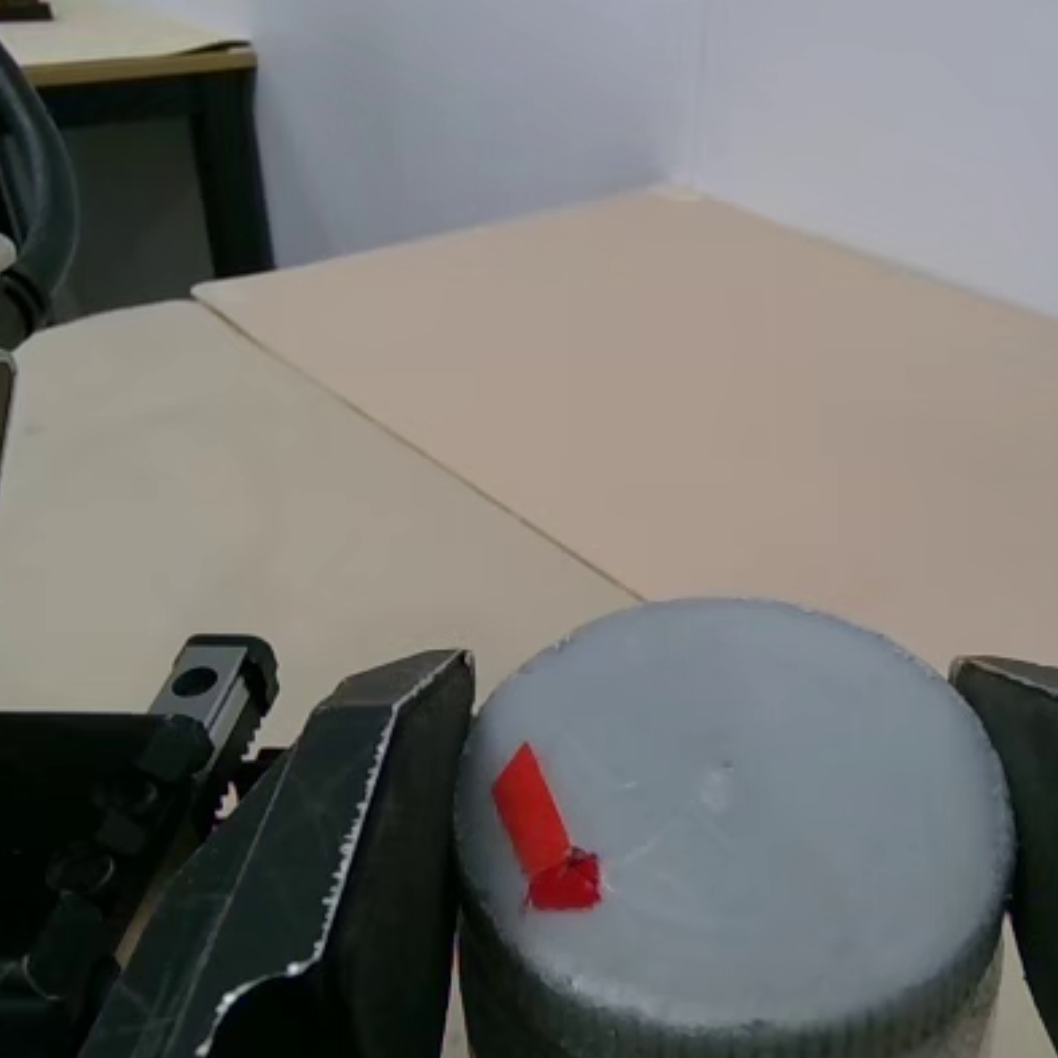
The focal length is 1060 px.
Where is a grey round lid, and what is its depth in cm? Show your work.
Pixel: (782, 790)
Edges: (457, 847), (1011, 847)
Size in pixels = 1011 − 457 = 554 px
Real size ≈ 4.4 cm
Distance from the camera = focal length × real size ÷ size in pixels = 1060 × 4.4 ÷ 554 = 8.4 cm
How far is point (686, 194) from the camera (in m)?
0.797
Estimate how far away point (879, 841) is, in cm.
8.4
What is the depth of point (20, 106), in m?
0.150
